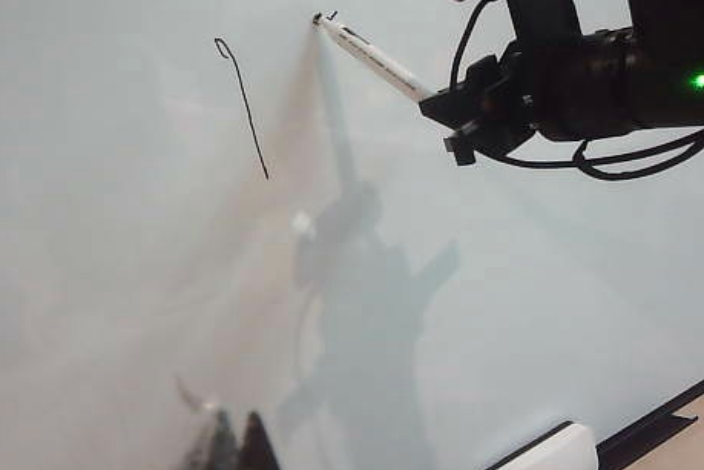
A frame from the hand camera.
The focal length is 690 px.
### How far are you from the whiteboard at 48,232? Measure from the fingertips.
434 mm.

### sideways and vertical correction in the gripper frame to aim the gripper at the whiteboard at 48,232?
Left by 173 mm, down by 206 mm.

